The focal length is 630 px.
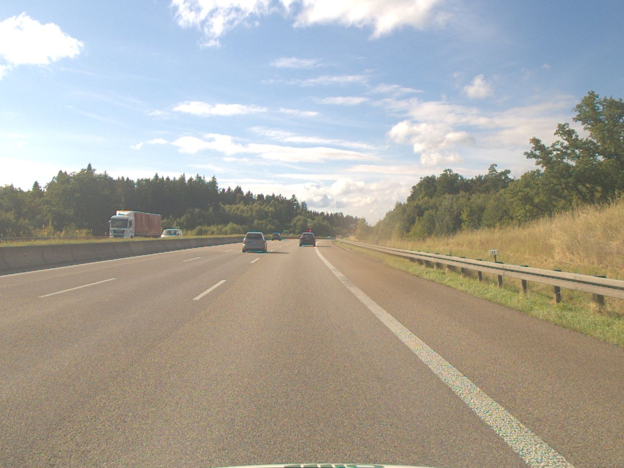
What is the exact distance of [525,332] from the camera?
9857 millimetres

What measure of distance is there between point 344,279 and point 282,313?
8.71 meters

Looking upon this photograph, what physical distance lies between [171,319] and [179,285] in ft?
22.9

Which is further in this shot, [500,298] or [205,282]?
[205,282]

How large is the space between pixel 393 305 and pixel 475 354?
5280mm

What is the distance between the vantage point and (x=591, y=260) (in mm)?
19194

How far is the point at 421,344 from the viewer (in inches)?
344

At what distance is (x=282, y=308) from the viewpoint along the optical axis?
12.6m

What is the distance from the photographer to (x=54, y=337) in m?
8.88

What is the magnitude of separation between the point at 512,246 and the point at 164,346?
2093 cm

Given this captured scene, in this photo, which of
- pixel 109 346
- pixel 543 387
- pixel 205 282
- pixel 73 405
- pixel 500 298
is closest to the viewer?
pixel 73 405

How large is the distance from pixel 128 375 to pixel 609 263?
15.5 meters

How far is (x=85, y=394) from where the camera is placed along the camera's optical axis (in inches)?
230

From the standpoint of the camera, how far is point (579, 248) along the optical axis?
791 inches

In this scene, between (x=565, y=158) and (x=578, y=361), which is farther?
(x=565, y=158)

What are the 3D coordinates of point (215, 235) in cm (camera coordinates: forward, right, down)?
(7957, -1217, 19)

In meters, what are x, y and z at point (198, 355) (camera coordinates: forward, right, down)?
(7.73, -1.39, 1.42)

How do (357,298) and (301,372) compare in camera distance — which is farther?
(357,298)

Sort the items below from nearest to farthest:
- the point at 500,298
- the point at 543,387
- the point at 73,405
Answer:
the point at 73,405, the point at 543,387, the point at 500,298

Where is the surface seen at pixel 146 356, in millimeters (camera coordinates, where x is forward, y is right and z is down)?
(7702, -2036, 1429)

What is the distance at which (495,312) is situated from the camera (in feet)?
40.6

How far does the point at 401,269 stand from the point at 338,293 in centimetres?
1129

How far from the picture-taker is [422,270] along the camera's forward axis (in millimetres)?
24506
